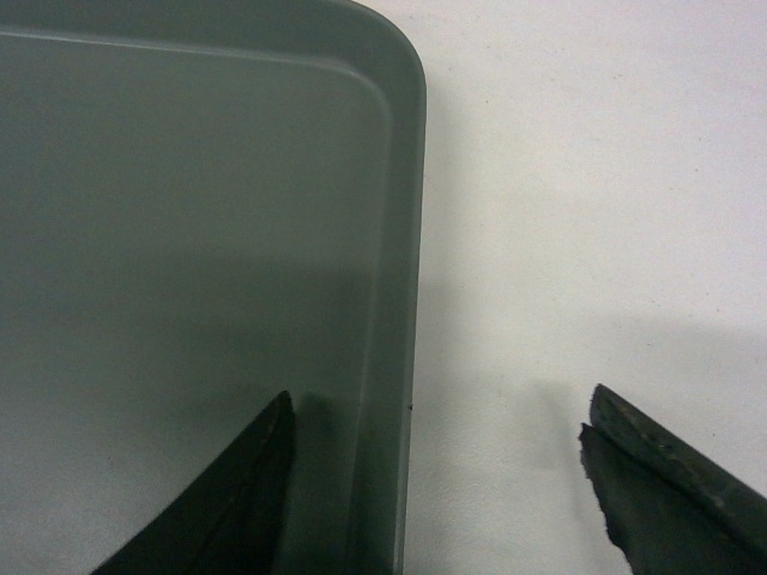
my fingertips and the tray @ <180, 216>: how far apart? 3 in.
